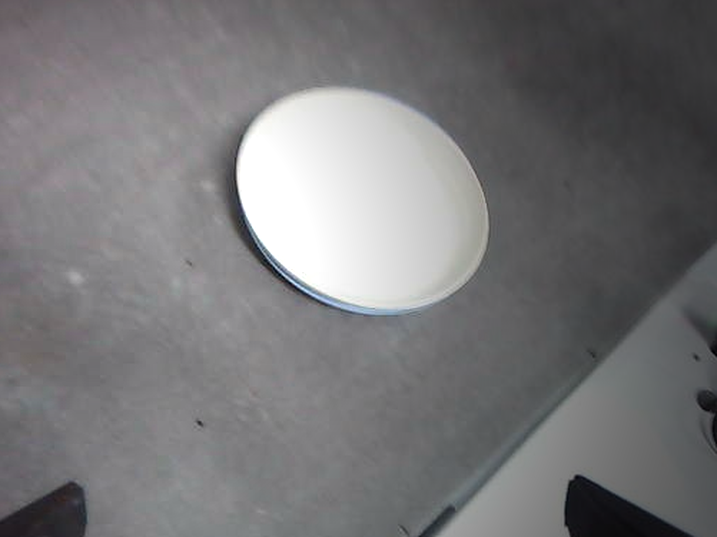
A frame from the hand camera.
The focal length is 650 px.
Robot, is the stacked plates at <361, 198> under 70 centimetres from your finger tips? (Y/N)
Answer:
Y
